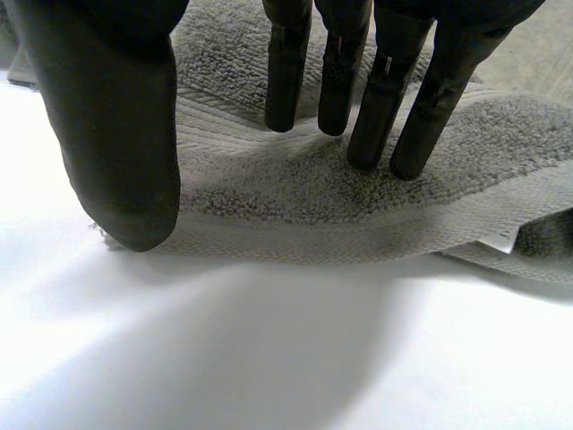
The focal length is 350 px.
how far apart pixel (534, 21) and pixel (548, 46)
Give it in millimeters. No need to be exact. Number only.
45

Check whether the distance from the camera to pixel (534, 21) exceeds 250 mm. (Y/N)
Y

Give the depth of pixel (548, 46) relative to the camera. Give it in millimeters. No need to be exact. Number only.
542

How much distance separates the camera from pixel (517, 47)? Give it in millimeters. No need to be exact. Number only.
568

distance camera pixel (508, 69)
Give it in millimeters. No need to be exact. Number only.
584

